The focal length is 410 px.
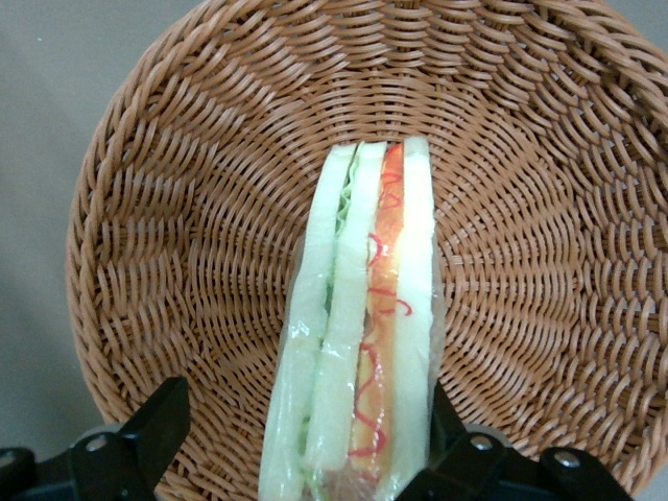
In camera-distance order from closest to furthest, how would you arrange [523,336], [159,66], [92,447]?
[92,447] → [159,66] → [523,336]

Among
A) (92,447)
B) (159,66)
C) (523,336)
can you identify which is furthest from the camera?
(523,336)

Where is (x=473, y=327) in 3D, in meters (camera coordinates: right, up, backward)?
(0.074, -0.039, -0.219)

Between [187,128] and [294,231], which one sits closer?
[187,128]

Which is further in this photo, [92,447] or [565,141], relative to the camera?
[565,141]

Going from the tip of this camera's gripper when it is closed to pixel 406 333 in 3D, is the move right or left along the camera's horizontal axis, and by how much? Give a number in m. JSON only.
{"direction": "right", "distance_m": 0.036}

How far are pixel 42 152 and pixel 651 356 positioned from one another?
0.338 m

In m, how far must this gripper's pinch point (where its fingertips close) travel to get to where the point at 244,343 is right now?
0.077

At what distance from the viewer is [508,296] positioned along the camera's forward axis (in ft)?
0.706

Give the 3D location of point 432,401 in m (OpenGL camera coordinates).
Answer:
(0.031, -0.047, -0.130)

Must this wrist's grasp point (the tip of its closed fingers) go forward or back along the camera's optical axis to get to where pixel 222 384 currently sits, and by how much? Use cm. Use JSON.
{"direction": "forward", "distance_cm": 6.8}

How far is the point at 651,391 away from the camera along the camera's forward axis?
18.4cm

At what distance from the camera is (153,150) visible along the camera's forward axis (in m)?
0.192

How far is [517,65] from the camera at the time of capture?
0.185 meters

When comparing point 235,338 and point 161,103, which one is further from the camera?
point 235,338

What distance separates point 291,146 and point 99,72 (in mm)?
119

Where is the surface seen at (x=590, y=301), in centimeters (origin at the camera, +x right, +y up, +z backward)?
(13.5, -2.4, -21.4)

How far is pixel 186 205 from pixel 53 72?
109 millimetres

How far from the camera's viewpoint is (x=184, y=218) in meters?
0.221

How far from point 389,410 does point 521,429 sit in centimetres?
13.6

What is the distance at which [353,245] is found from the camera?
153 mm

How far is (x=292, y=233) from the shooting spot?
0.218 m

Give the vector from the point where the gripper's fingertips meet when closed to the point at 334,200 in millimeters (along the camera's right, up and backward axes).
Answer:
(11, 75, -6)

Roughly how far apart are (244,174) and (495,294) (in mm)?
149

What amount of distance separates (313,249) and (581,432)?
167 mm

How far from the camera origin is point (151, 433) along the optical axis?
11.9cm

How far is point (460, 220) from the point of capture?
0.701 ft
